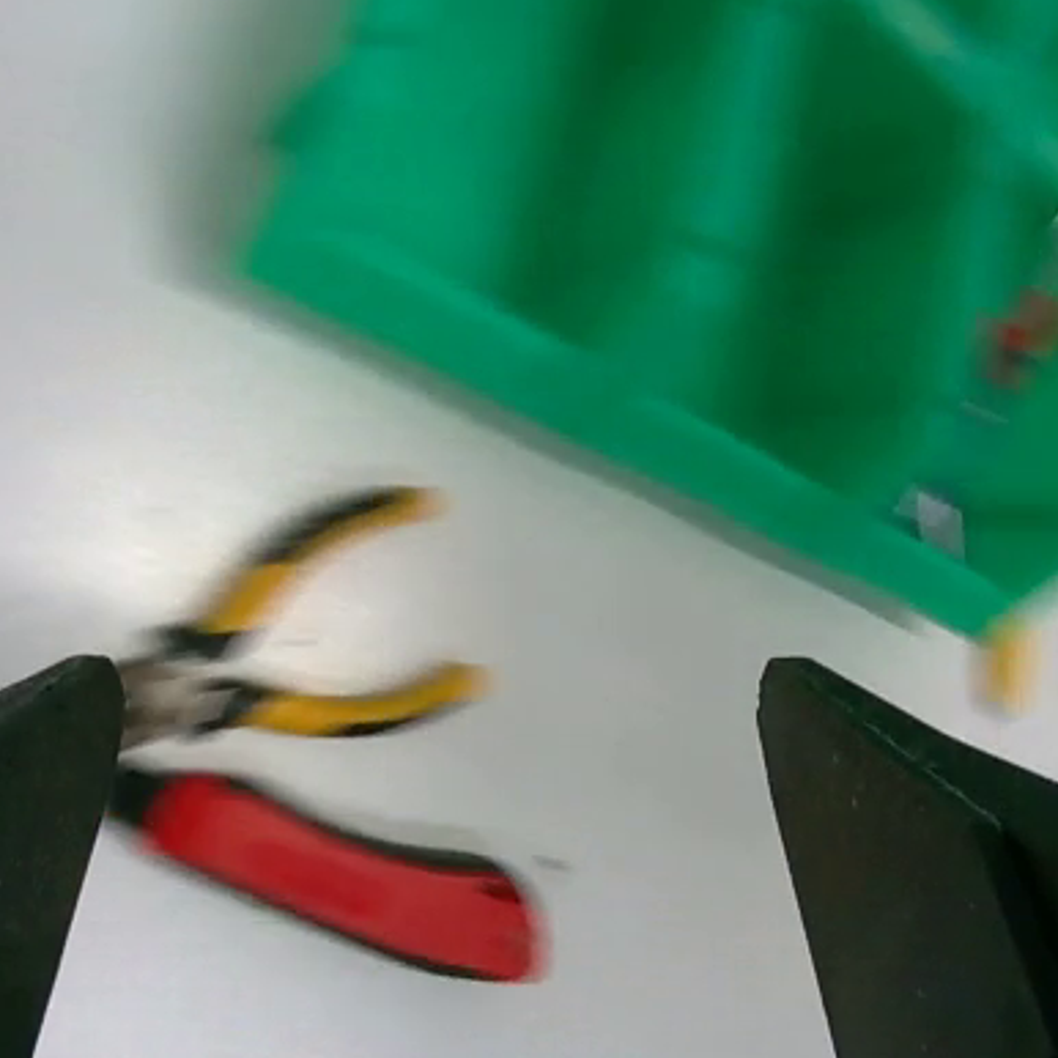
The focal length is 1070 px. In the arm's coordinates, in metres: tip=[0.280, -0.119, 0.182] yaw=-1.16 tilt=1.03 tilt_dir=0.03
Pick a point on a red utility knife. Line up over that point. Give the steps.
Red utility knife: pixel (445, 911)
Spot straight below the gripper: (123, 641)
Offset right in the image ≈ 0.097 m
Offset up in the image ≈ -0.089 m
Image right, in the arm's axes = (cos(yaw), sin(yaw)) = (cos(-1.16), sin(-1.16)) = (0.399, -0.917)
Image up, in the arm's axes = (-sin(yaw), cos(yaw)) = (0.917, 0.399)
Move = offset right · image right + offset up · image up = 0.097 · (0.399, -0.917) + (-0.089) · (0.917, 0.399) = (-0.043, -0.124) m
Goal = tip + move = (0.280, -0.119) + (-0.043, -0.124) = (0.237, -0.243) m
Distance to move = √((-0.043)² + (-0.124)²) = 0.131 m
Lined up before moving (within 0.02 m)? 0.131 ≥ 0.02, so no
